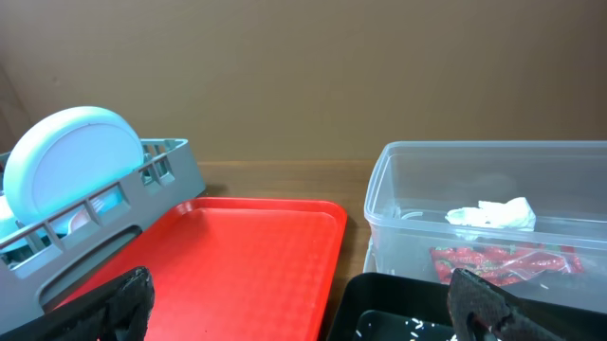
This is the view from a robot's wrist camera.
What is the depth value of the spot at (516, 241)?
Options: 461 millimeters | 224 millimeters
224 millimeters

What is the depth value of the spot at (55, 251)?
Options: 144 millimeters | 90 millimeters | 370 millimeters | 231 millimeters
370 millimeters

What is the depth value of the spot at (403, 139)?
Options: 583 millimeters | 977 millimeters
583 millimeters

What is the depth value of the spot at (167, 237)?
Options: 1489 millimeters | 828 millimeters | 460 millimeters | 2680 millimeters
460 millimeters

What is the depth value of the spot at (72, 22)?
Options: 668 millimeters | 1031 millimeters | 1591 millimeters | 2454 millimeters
668 millimeters

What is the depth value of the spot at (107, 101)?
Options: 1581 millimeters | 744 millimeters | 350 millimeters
744 millimeters

